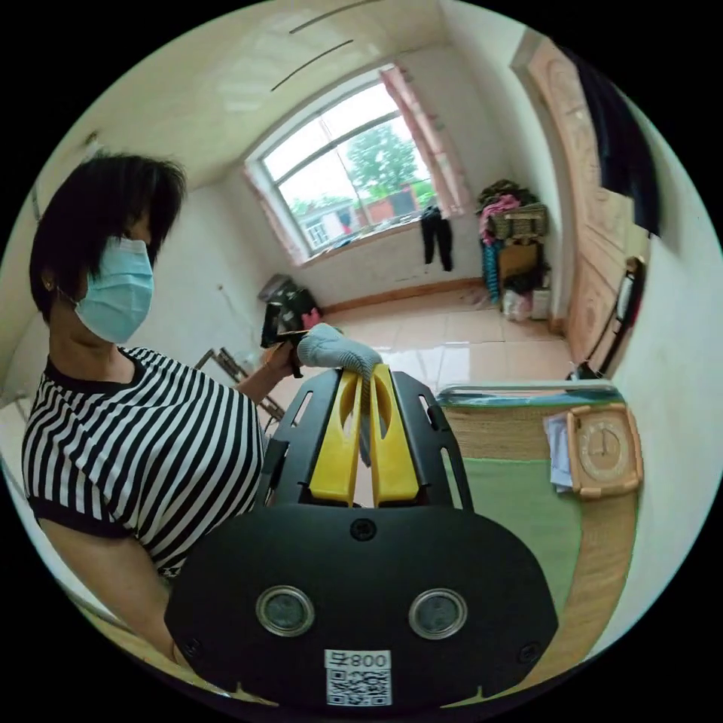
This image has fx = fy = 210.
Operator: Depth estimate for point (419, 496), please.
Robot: Around 0.061 m
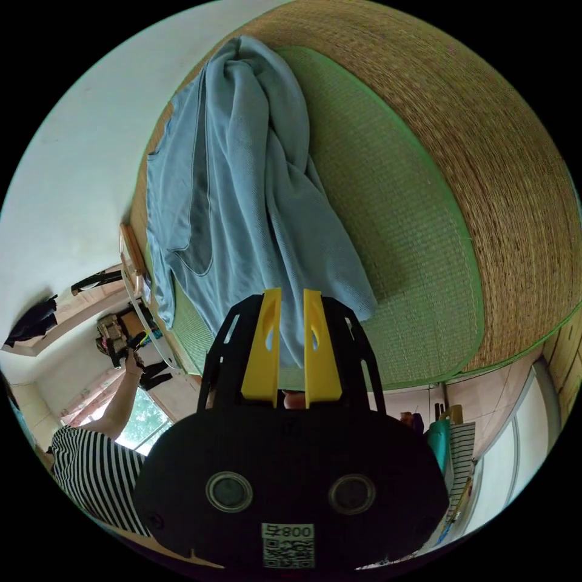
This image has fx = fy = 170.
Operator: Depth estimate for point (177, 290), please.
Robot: Around 0.476 m
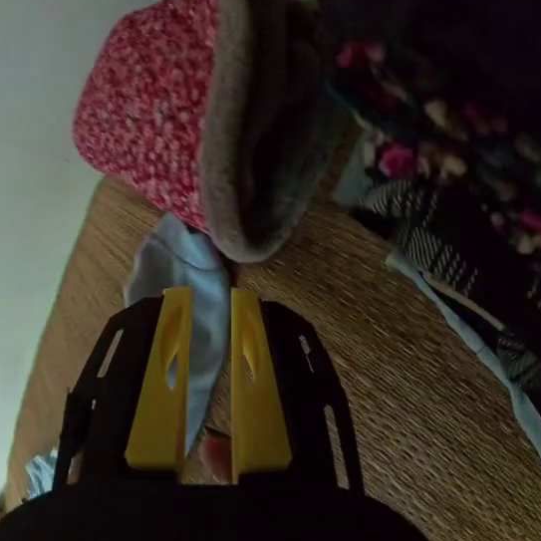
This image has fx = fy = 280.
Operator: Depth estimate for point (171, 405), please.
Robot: Around 0.064 m
